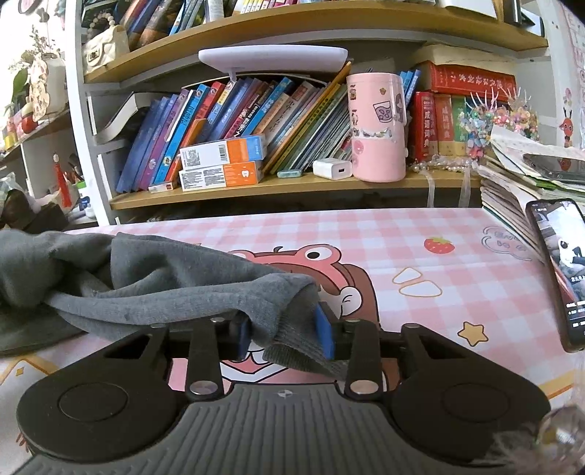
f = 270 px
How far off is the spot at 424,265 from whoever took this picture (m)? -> It's roughly 0.246 m from the lens.
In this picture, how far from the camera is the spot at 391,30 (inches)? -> That's 13.8 in.
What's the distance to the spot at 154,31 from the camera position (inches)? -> I'd estimate 14.6 in.
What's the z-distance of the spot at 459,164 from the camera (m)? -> 0.386 m, roughly.
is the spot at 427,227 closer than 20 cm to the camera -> no
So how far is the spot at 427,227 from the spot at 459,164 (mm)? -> Roughly 180 mm in a straight line.
